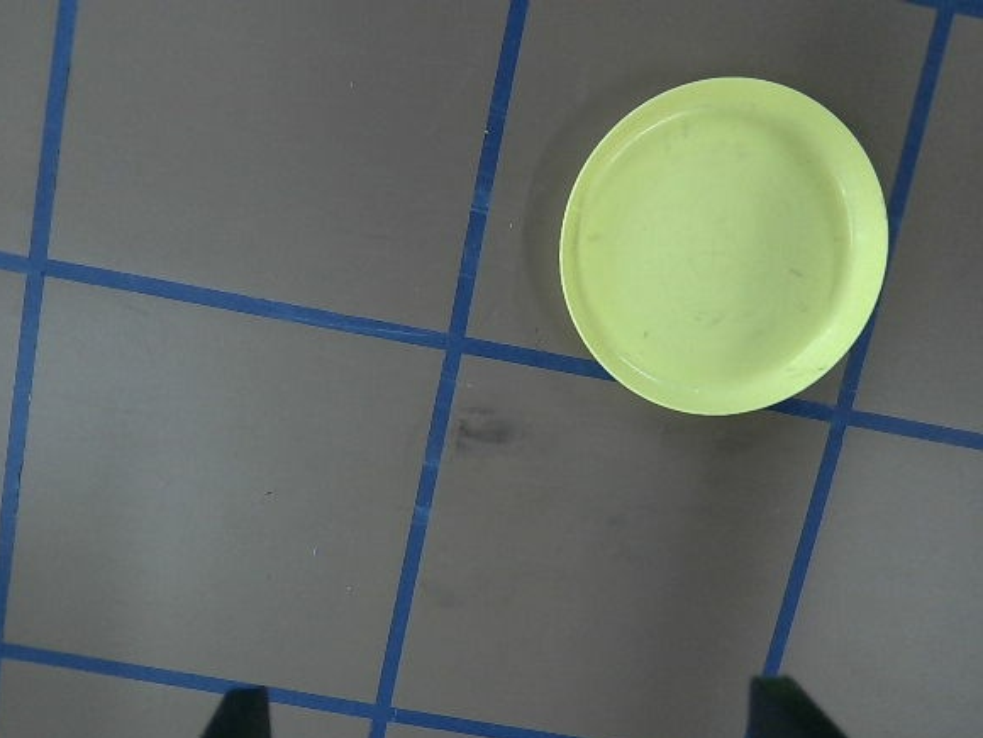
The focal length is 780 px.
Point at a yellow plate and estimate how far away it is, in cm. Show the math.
Location: (724, 229)
Opposite edges: (724, 78), (724, 413)
Span in the image = 413 − 78 = 335 px
Real span ≈ 18.5 cm
Distance = focal length × real span / span in the image = 780 × 18.5 / 335 = 43.1 cm
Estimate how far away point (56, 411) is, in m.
0.463
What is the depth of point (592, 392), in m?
0.468
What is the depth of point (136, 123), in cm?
43.8
